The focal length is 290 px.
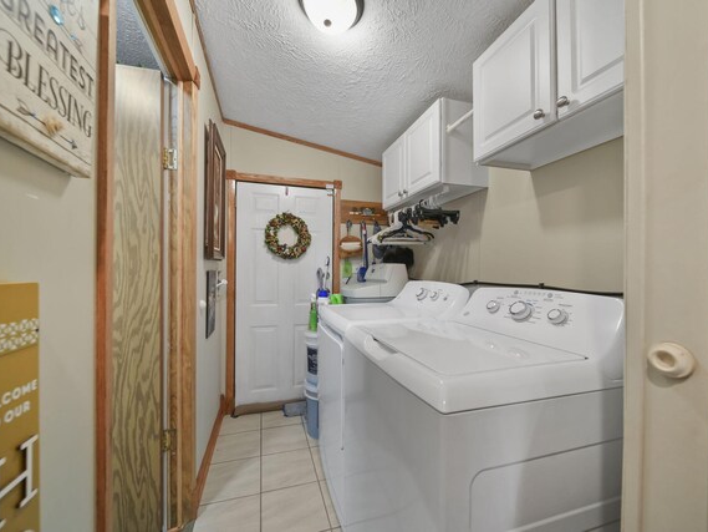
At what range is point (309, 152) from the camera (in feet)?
8.86

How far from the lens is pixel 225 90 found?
1976 millimetres

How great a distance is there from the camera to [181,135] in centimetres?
128

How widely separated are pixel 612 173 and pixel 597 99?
1.34 ft

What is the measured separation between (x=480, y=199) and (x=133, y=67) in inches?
74.7

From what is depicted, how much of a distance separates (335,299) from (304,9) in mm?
1727

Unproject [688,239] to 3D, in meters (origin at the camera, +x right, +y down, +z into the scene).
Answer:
(0.45, -0.04, 0.41)

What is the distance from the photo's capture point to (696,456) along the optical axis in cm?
40

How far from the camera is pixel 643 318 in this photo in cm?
45

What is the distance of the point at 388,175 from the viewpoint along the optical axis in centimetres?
237

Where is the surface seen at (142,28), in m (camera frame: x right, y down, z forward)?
(-0.76, -0.85, 1.01)

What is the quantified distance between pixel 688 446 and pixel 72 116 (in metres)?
1.02

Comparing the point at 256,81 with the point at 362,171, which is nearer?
the point at 256,81

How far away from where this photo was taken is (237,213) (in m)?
2.50

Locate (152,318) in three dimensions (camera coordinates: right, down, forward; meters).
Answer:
(-0.88, 0.22, 1.22)

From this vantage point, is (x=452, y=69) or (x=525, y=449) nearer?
(x=525, y=449)

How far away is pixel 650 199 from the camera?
0.44 metres

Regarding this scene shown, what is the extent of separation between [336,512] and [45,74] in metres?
1.88

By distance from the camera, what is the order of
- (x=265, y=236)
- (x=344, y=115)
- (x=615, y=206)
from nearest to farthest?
1. (x=615, y=206)
2. (x=344, y=115)
3. (x=265, y=236)

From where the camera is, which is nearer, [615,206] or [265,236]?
[615,206]

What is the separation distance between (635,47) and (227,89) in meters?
2.18

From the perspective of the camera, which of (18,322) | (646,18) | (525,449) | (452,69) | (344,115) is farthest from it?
(344,115)

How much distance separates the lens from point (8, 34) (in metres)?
0.32
